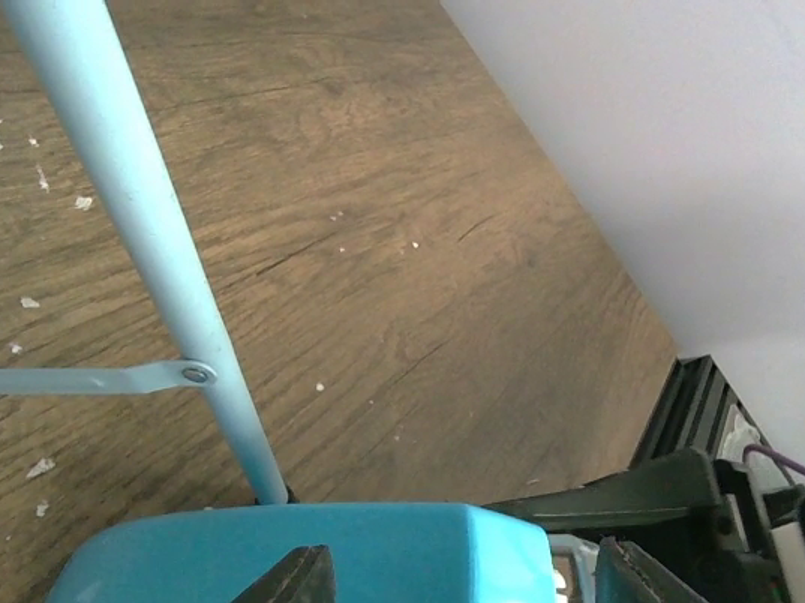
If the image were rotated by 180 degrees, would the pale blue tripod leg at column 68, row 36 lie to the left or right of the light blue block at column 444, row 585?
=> Right.
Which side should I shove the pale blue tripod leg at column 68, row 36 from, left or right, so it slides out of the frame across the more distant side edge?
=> Left.
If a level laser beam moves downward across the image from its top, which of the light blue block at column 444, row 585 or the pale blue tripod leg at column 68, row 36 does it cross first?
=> The pale blue tripod leg.
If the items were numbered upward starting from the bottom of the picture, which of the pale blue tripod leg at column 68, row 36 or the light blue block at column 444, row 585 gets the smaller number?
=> The light blue block.
